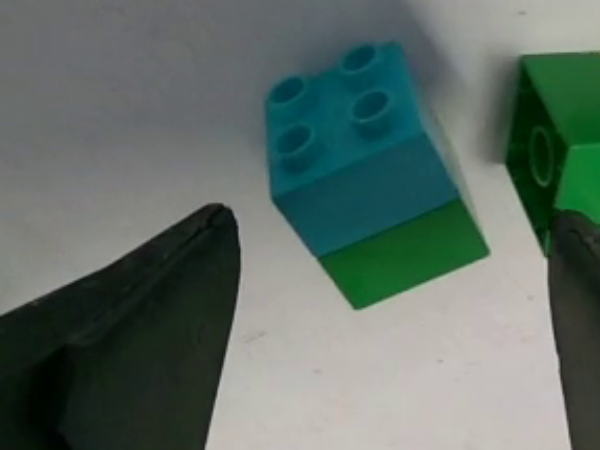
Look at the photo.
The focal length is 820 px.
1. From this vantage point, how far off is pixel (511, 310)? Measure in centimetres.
around 23.3 centimetres
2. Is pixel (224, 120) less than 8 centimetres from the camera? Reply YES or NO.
NO
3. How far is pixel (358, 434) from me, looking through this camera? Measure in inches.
around 10.6 inches
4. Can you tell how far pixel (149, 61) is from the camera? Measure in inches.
around 6.5 inches
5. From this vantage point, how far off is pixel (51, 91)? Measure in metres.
around 0.170 metres
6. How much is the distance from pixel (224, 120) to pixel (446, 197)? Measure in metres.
around 0.052 metres
